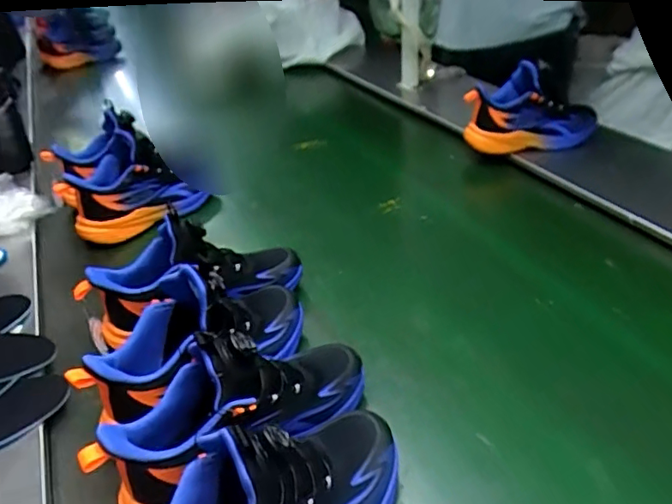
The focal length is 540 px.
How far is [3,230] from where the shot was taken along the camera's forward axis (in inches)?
32.30

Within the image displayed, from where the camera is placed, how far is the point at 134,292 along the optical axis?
0.590 metres

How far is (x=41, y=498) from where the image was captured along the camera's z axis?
480 mm

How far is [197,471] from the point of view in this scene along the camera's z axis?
1.252 feet

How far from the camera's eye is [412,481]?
487 mm

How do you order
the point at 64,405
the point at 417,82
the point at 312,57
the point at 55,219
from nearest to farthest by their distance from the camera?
the point at 64,405 → the point at 55,219 → the point at 417,82 → the point at 312,57

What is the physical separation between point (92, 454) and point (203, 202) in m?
0.580

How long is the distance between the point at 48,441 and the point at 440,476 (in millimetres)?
388

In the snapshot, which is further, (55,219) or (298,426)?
(55,219)

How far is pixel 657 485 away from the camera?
462mm

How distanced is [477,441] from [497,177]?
0.670 m

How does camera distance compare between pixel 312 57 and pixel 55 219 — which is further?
pixel 312 57

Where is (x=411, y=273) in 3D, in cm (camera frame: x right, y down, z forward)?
(10.7, 3.1, 76.4)

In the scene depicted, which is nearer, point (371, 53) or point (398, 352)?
point (398, 352)

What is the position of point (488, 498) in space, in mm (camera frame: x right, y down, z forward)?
(131, 213, 463)

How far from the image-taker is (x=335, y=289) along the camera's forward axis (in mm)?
745

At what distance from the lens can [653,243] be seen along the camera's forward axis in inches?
29.41

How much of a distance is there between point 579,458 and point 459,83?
1.282 metres

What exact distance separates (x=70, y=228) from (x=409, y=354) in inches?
24.69

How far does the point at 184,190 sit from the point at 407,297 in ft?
1.385

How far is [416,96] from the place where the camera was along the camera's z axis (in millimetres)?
1384

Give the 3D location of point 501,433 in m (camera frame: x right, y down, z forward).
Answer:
(0.160, 0.175, 0.517)

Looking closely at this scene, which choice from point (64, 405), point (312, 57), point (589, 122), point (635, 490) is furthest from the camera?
point (312, 57)
